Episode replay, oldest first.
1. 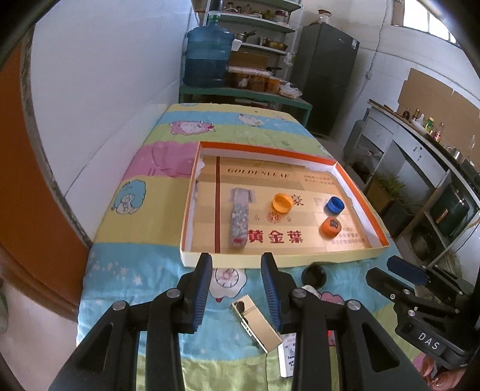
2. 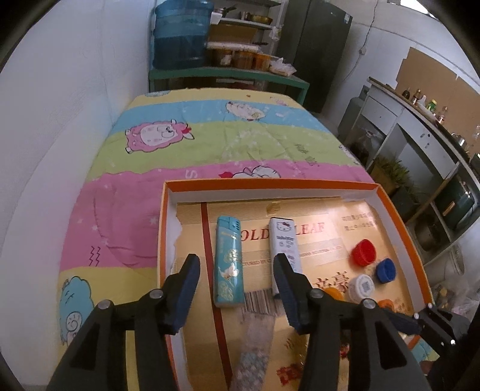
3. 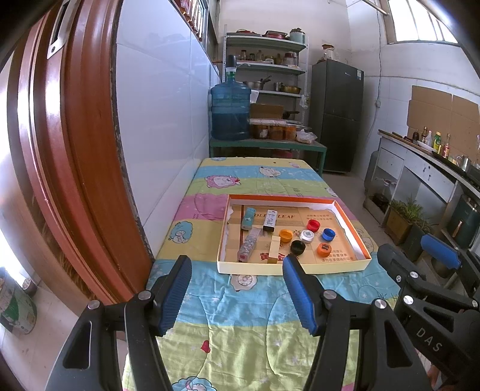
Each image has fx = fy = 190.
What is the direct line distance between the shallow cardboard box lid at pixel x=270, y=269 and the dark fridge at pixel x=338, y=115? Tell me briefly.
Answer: Approximately 86.9 inches.
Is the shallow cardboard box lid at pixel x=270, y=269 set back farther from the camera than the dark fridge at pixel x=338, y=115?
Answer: no
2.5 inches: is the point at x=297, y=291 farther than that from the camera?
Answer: yes
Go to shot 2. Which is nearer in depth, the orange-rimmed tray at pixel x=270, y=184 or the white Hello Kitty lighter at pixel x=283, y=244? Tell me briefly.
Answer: Going with the white Hello Kitty lighter.
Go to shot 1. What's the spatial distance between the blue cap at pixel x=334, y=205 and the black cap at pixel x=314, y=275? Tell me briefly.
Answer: Straight line: 6.1 inches.
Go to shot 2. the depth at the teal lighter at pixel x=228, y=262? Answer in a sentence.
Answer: I'd estimate 5.5 inches.
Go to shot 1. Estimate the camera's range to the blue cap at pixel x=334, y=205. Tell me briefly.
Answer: Looks like 11.5 inches.
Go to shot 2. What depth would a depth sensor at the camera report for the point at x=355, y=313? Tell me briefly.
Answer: Roughly 2.5 inches.
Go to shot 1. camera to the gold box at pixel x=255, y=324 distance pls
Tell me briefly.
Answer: Estimated at 5.6 inches.
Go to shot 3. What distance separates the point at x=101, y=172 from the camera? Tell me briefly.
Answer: Estimated at 6.8 inches.
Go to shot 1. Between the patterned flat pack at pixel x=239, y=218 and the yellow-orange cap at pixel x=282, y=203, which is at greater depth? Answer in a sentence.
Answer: The yellow-orange cap is more distant.
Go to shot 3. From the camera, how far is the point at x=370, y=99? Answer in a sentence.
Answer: I'd say 61.8 inches.
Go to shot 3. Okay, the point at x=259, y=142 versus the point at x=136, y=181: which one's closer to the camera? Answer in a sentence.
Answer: The point at x=136, y=181 is in front.
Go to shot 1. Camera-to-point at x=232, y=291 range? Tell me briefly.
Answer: Approximately 6.9 inches.
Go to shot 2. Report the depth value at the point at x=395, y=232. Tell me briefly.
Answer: Close to 7.6 inches.
